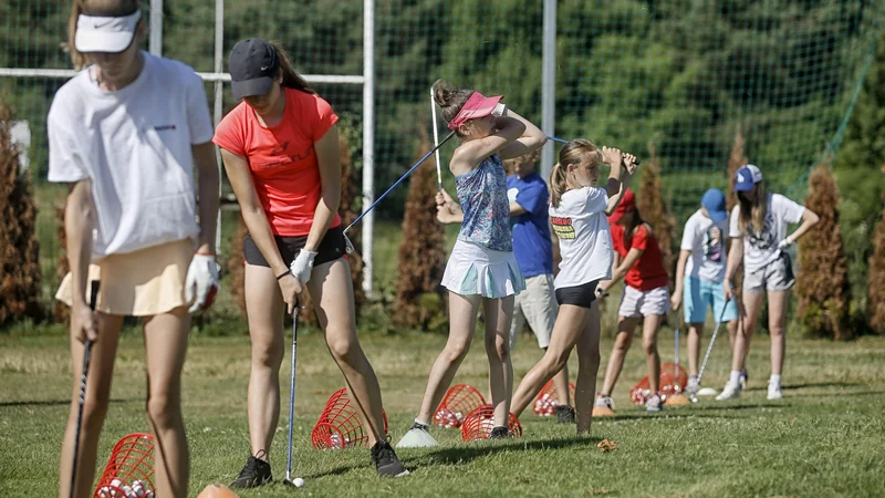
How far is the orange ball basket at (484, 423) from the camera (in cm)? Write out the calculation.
Edge pixels: (461, 428), (520, 423)
Actual span ~ 34.9 cm
Span in the image = sqrt((520 - 461)**2 + (428 - 423)**2) = 59 px
Focal length ~ 2280 px
Depth = focal length * actual span / span in the image = 2280 * 34.9 / 59 = 1348.7 cm
